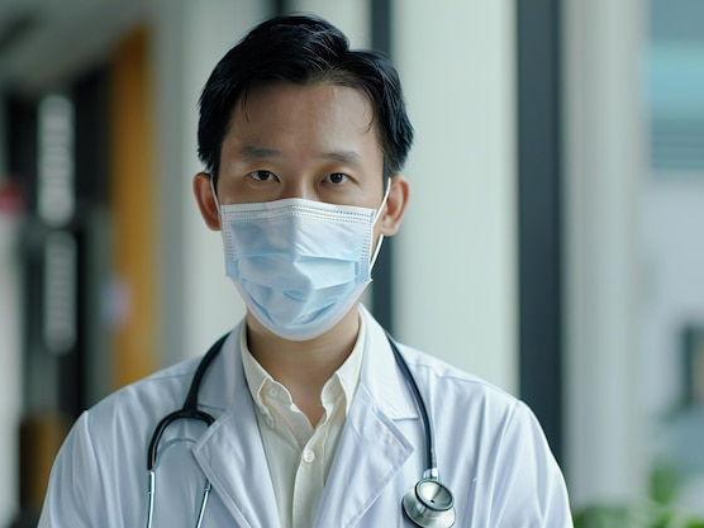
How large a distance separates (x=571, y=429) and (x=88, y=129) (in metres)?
4.74

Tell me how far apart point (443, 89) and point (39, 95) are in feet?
14.4

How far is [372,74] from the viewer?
142cm

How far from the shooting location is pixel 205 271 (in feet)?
14.8

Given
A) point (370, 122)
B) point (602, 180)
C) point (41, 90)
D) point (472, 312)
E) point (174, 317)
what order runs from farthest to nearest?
point (41, 90), point (174, 317), point (472, 312), point (602, 180), point (370, 122)

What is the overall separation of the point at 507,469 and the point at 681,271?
1365 millimetres

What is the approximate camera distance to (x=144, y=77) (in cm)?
580

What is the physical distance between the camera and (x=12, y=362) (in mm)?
6697

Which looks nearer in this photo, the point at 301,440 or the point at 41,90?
the point at 301,440

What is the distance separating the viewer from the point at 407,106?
1.49 meters

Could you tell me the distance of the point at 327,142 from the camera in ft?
4.39

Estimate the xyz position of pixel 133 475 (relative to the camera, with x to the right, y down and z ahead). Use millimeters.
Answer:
(-260, 251, 1359)

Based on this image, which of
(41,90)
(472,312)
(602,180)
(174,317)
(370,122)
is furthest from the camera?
(41,90)

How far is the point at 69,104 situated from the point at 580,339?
4913 millimetres

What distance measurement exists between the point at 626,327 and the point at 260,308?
1.47 m

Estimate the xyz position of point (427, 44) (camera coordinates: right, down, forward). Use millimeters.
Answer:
(224, -652, 3416)

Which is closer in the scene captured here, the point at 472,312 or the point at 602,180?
the point at 602,180

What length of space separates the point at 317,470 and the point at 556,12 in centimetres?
167

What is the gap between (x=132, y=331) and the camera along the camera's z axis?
228 inches

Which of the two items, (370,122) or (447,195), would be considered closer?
(370,122)

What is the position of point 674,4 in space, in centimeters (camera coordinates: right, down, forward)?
(73, -59, 260)

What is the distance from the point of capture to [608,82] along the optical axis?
263 centimetres

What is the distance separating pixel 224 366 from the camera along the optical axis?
1489 mm
